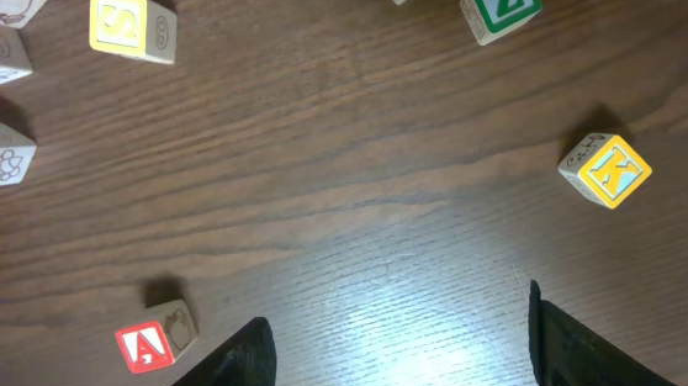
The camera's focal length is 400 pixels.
1. Work out how far left or right the block near 604,168 is from the claw. A rough figure will do.
Right by 12 cm
2. Is the gripper going to be short of the block near 604,168 even after moving 30 cm in the direction it points?
No
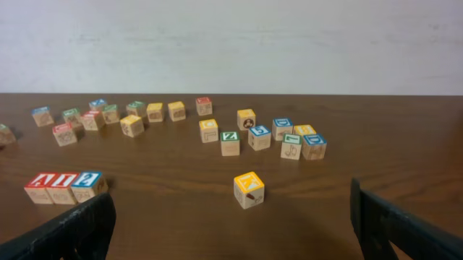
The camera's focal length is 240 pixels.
3. Is the gripper going to be short of the green-edged block near 227,136 even after moving 48 cm in the direction it points?
No
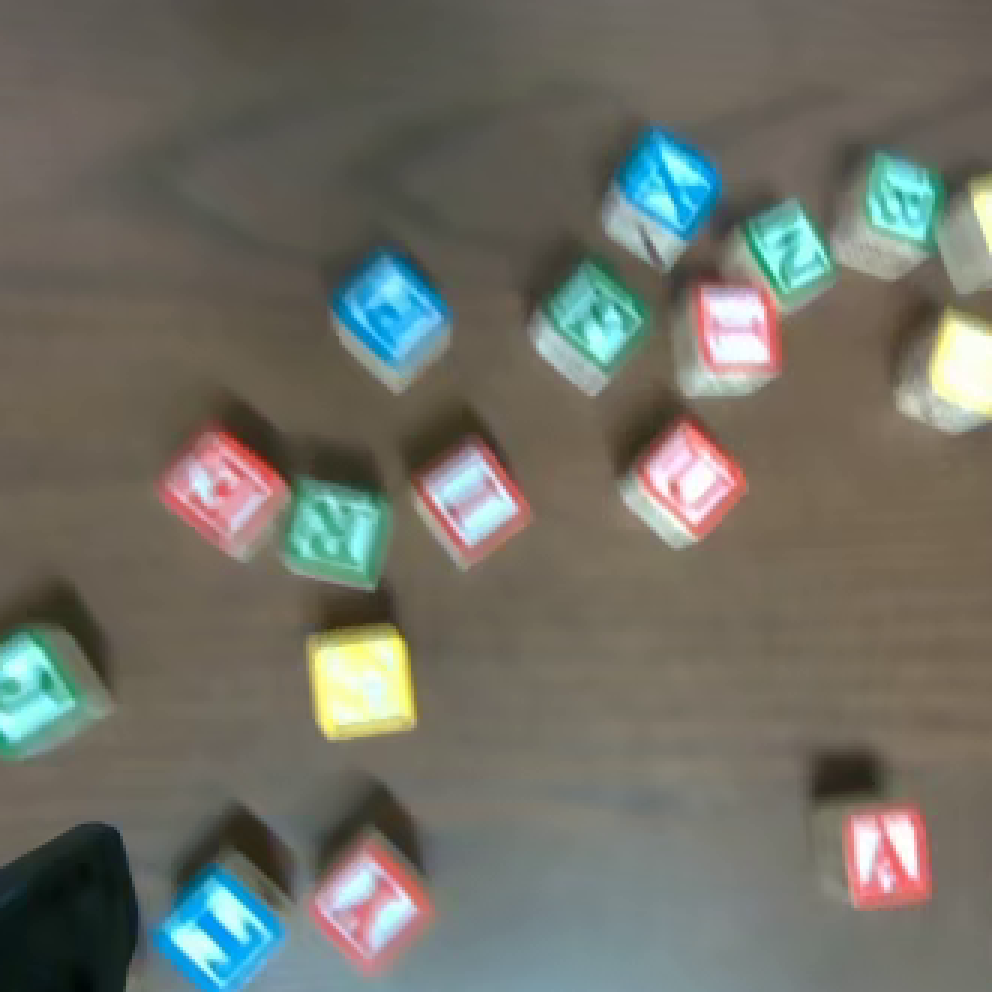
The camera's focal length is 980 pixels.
4. Is the gripper going to be short of the yellow block near 358,657 even after moving 48 cm in the direction it points?
No
